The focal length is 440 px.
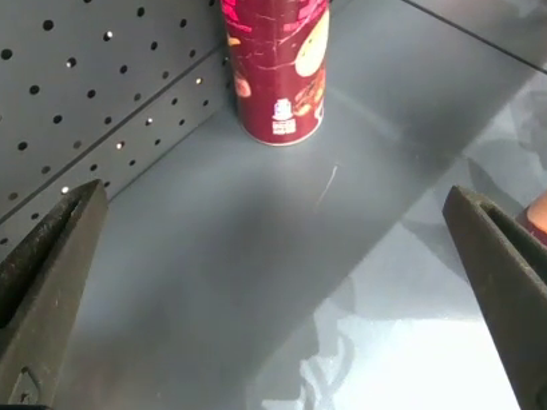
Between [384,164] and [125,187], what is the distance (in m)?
0.18

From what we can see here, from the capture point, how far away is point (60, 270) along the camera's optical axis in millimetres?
92

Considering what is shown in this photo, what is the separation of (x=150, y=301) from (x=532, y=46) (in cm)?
35.3

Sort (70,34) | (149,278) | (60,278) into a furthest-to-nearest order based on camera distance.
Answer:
(149,278) → (70,34) → (60,278)

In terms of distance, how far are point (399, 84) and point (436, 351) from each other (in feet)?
0.66

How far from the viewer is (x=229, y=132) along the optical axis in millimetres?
332

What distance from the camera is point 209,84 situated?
308 mm

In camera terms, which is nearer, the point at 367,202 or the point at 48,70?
the point at 48,70

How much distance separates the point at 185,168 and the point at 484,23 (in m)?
0.28

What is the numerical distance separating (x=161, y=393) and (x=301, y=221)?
14.0cm

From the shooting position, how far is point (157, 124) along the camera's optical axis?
286 millimetres

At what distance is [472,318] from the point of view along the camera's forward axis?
266 mm

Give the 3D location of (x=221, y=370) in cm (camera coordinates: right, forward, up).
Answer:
(-3.1, 25.3, -9.8)

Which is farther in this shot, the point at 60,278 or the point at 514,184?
the point at 514,184

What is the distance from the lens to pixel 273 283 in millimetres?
278

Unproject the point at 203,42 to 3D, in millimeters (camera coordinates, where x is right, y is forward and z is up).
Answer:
(-44, 277, 102)

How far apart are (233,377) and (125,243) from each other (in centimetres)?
11.5

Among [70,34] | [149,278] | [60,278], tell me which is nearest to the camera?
[60,278]

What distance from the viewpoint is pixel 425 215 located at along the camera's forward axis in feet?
0.98

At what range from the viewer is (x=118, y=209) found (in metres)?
0.30

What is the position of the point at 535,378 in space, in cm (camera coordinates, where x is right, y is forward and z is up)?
(5.1, 8.7, -3.4)

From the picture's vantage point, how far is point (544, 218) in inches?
9.91

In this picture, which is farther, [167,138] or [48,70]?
[167,138]
